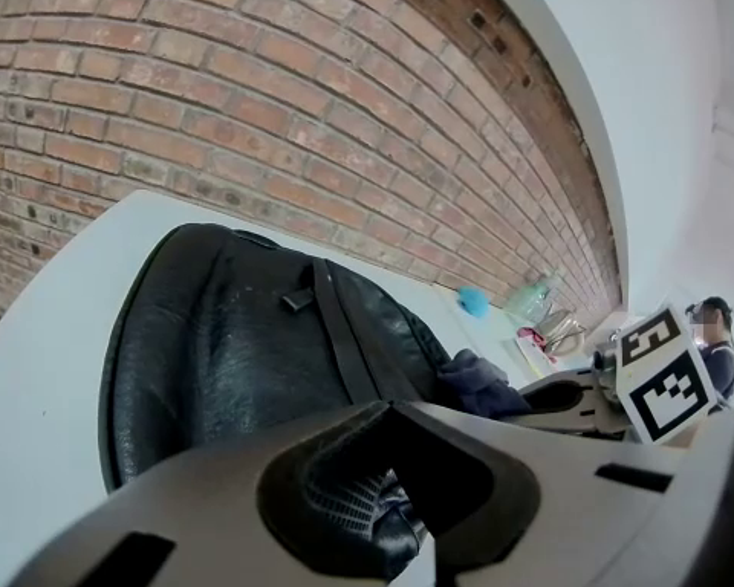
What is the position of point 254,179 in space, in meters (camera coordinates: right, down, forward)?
(-0.226, -0.226, 0.413)

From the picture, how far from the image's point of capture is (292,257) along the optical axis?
0.751ft

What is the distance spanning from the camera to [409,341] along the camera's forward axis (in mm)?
263

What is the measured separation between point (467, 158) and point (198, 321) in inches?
24.02

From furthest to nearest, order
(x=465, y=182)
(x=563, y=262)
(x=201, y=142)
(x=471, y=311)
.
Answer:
(x=563, y=262) → (x=471, y=311) → (x=465, y=182) → (x=201, y=142)

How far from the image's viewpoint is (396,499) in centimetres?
11.6

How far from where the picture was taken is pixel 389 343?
228mm

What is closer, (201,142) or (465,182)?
(201,142)

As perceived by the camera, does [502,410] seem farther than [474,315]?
No

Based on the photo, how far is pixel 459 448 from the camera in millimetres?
62

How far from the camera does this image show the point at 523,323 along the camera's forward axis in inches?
33.79

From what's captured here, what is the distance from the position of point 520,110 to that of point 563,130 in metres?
0.205

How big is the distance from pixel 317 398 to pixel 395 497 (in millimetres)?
82

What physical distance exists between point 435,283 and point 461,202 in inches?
10.80

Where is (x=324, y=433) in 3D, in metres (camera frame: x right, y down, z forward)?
(-0.015, 0.050, 0.075)

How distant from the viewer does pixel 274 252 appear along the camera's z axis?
221 mm

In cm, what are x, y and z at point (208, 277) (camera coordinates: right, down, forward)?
(-11.5, -1.2, 15.1)

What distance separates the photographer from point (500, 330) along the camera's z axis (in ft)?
2.339

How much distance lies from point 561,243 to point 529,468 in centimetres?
112.0

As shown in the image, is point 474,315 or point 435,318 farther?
point 474,315

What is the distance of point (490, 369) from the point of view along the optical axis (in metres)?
0.216

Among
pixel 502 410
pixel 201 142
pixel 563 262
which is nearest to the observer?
pixel 502 410

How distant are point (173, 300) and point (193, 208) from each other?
40.1 centimetres
